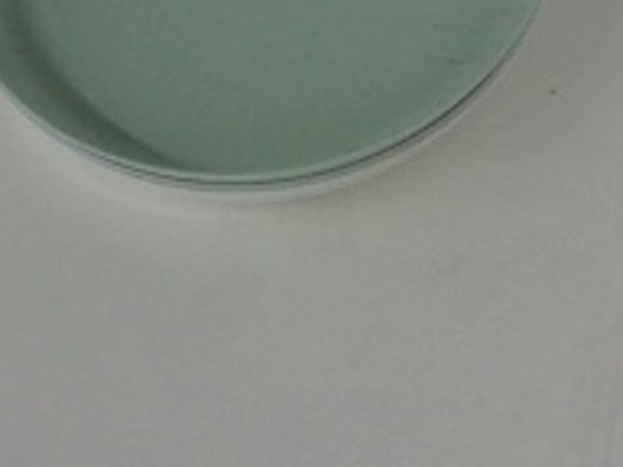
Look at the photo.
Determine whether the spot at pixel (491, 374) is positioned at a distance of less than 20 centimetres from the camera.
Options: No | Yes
No
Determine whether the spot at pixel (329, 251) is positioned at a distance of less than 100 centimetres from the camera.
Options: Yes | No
Yes
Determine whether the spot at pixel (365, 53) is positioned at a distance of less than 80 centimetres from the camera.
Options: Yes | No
Yes
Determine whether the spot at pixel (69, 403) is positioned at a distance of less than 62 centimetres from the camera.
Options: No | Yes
Yes
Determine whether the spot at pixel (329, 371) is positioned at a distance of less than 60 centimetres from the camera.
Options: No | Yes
Yes
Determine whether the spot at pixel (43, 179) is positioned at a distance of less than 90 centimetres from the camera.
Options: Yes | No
Yes
